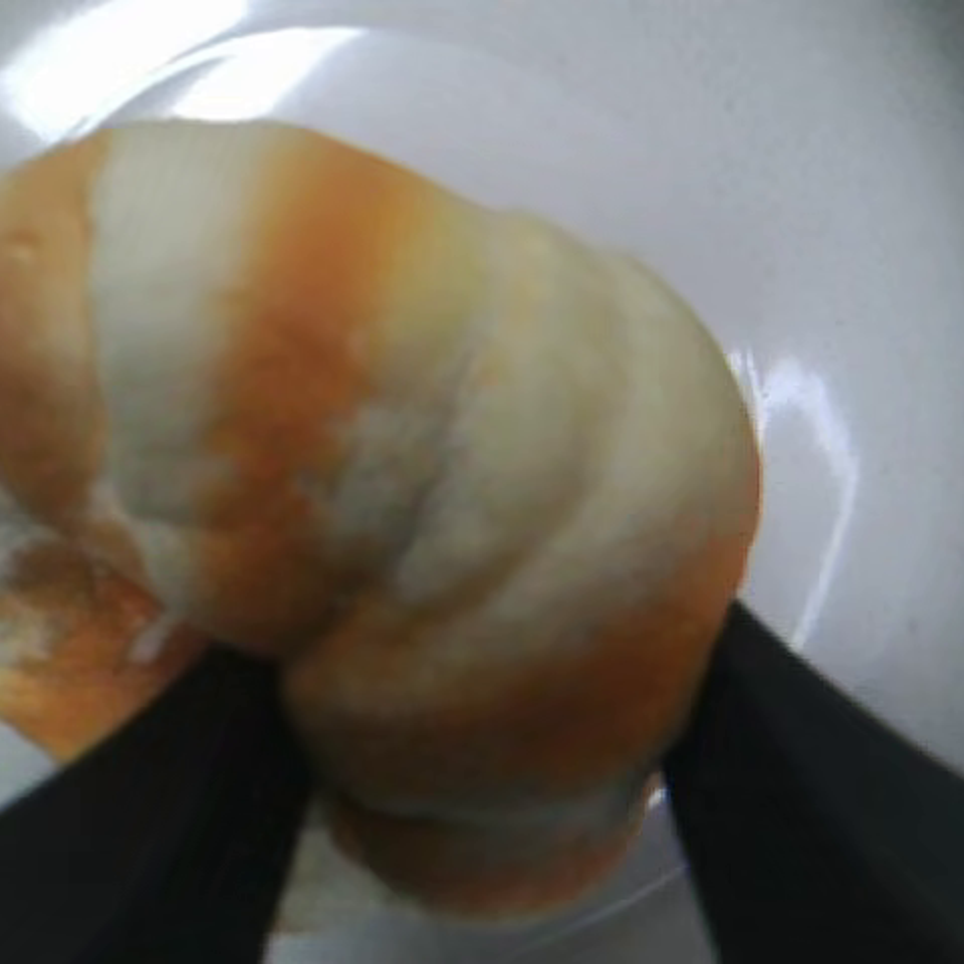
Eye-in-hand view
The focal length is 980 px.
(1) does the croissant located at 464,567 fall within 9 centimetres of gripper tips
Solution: yes
